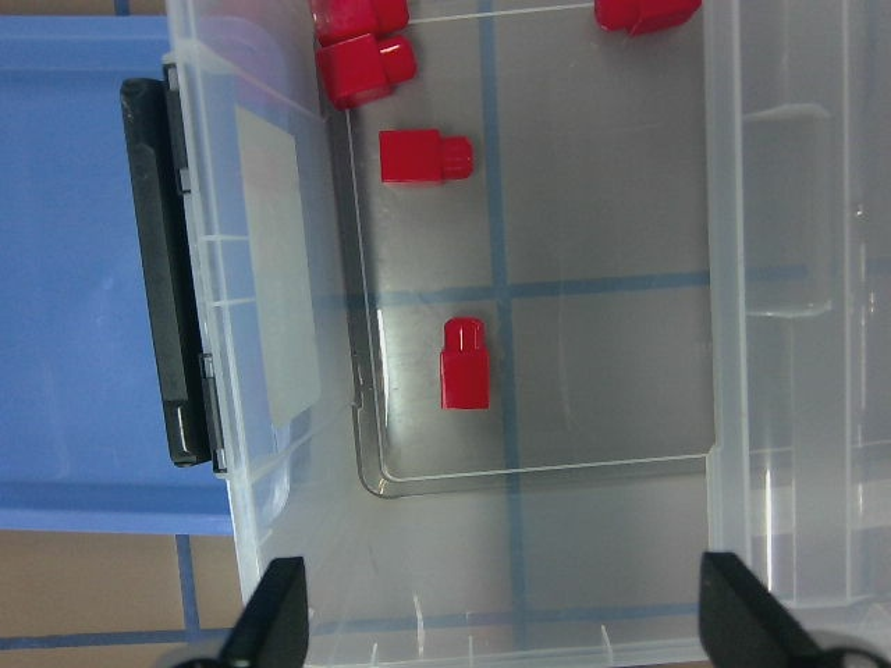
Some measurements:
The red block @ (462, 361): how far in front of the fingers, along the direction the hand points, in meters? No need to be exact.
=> approx. 0.25 m
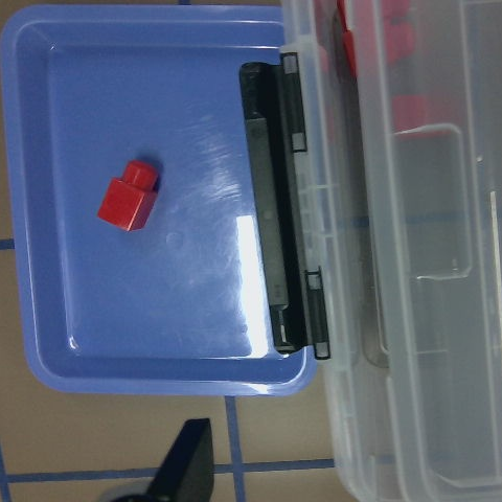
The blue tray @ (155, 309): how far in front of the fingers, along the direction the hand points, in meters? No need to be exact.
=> approx. 0.30 m
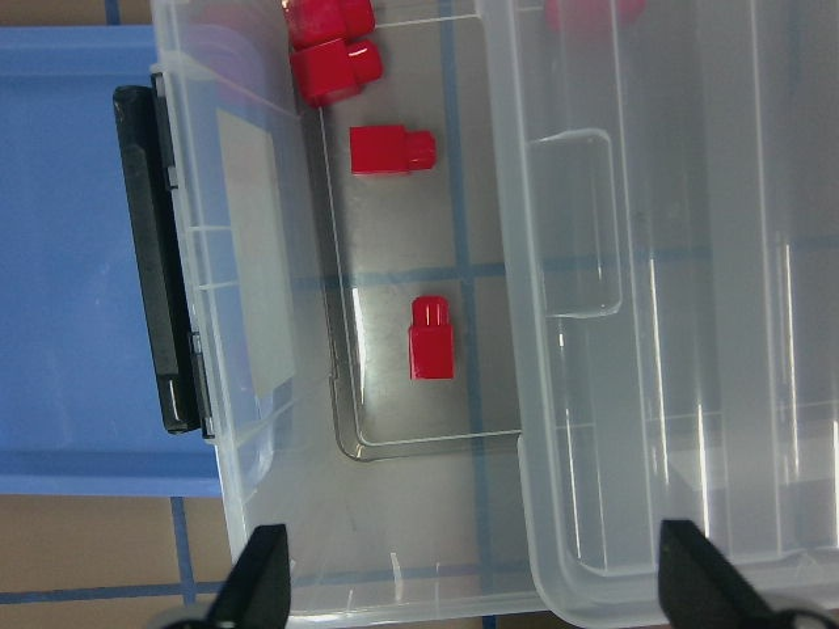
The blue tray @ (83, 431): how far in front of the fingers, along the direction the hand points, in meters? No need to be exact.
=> approx. 0.31 m
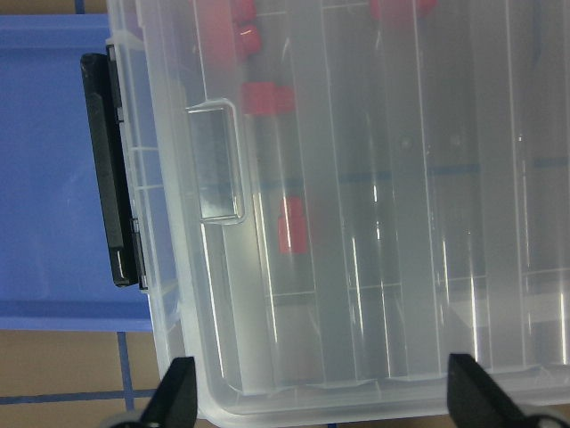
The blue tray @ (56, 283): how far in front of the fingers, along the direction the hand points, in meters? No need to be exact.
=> approx. 0.31 m
